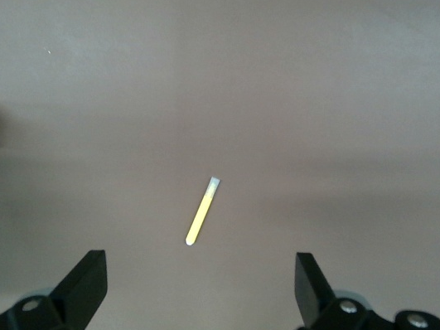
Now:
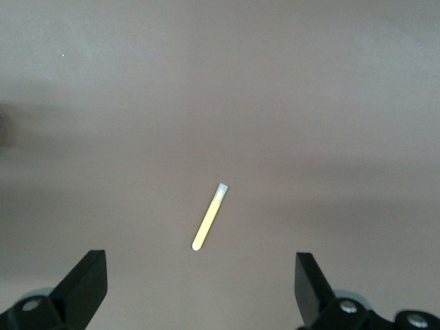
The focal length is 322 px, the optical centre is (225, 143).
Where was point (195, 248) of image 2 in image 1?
[188, 243]
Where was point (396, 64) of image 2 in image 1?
[386, 51]
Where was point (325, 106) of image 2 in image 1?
[315, 96]
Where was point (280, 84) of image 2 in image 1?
[269, 75]
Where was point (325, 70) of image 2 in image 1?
[314, 59]
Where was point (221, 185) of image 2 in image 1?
[213, 179]
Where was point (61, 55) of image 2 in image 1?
[47, 52]
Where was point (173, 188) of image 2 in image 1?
[165, 183]
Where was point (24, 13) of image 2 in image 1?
[8, 10]
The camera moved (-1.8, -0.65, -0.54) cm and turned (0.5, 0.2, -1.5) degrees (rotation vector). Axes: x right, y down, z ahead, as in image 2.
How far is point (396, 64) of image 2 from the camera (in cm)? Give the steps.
Match in image 1: (386, 51)
Lens distortion: small
With the camera's turn undone = (386, 51) rotated by (-0.5, -0.2, 1.5) degrees = (387, 58)
Disparity in x = 387 − 396 = -9 px, too small to triangulate
Depth ≈ 54.2 cm
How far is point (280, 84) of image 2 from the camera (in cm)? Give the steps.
Match in image 1: (269, 75)
Lens distortion: small
With the camera's turn undone = (269, 75) rotated by (-0.5, -0.2, 1.5) degrees = (270, 79)
Disparity in x = 270 − 280 = -10 px
Pixels from centre = 270 − 225 = 45 px
Depth = (focal length × move right − pixels from centre × move ahead) ÷ disparity = (322 × (-1.8) − 45 × (-0.54)) ÷ (-10) = (-579.6 − (-24.3)) ÷ (-10) = -555.3 ÷ (-10) = 55.5 cm
